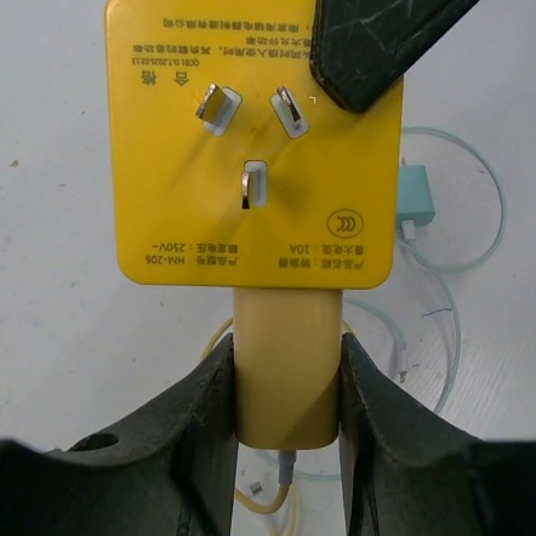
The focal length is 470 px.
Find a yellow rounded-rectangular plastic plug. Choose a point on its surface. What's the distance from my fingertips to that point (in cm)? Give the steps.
Where the fingertips would meet: at (293, 340), depth ≈ 14.8 cm
Yellow rounded-rectangular plastic plug: at (288, 374), depth ≈ 11.3 cm
Forward = object depth - fingertip depth = 11.3 - 14.8 = -3.5 cm
Right of the fingertips ≈ 0.1 cm
Down from the fingertips ≈ 0.2 cm
Total distance = √(forward² + right² + down²) = √((-3.5)² + 0.1² + 0.2²) = 3.5 cm
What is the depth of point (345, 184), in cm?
10.1
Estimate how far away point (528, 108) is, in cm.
43.6
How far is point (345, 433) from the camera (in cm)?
7.6
